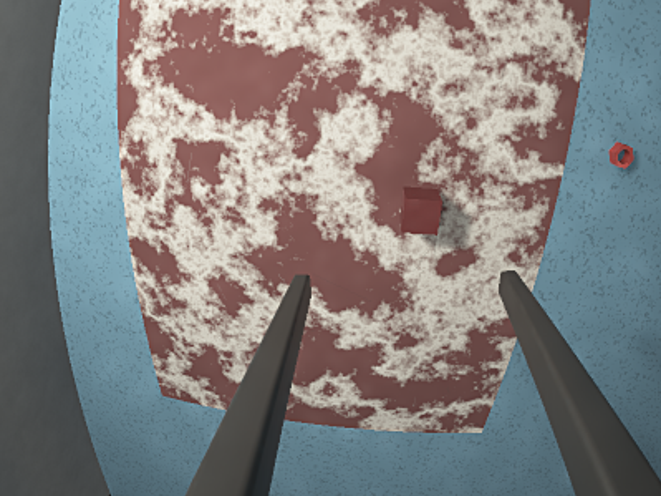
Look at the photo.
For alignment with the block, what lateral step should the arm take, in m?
right by 0.015 m
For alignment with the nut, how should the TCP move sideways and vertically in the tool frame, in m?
right by 0.168 m; up by 0.021 m
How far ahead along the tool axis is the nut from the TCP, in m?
approx. 0.121 m
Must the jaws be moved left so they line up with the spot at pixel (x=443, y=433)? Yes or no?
no
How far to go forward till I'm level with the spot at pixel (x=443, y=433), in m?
approx. 0.120 m
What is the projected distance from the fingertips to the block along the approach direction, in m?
approx. 0.102 m
